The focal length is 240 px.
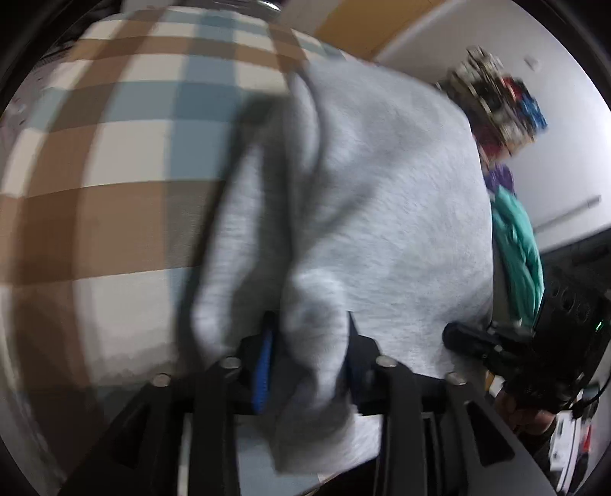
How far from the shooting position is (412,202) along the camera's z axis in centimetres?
10.9

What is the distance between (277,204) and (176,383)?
0.321 feet

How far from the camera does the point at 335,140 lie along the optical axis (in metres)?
0.11

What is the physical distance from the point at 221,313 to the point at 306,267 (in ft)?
0.15

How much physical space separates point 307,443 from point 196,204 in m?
0.14

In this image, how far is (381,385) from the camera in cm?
6.8

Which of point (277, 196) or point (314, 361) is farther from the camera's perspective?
point (277, 196)

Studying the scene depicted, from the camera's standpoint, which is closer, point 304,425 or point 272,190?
point 304,425

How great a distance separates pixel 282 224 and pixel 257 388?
80mm

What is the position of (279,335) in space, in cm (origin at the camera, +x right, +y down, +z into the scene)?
(-1.2, 3.3, 9.9)

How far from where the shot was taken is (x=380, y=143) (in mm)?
111

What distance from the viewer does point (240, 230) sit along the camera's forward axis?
0.373 feet

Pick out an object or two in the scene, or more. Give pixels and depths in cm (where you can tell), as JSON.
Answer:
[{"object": "grey sweatshirt", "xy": [381, 198], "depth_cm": 10.2}, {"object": "shoe rack", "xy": [500, 103]}, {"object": "checked cloth", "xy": [114, 152]}]

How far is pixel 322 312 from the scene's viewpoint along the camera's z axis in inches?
3.52

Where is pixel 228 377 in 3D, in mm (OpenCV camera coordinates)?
(-26, 39, 67)

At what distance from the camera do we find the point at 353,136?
4.32 inches

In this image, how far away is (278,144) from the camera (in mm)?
125
